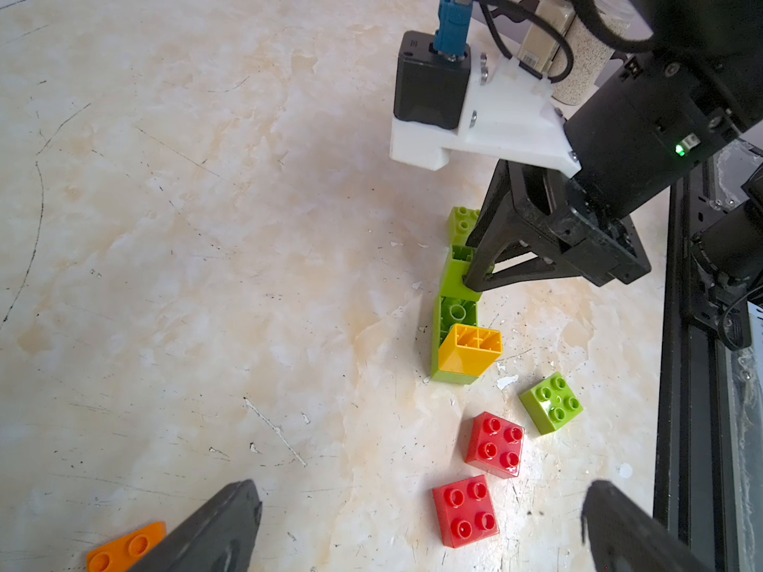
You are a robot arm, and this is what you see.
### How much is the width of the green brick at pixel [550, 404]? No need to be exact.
about 4 cm

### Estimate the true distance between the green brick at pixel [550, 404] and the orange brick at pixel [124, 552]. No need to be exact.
about 27 cm

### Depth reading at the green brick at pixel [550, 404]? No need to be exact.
about 26 cm

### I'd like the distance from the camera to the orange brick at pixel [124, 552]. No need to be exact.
about 18 cm

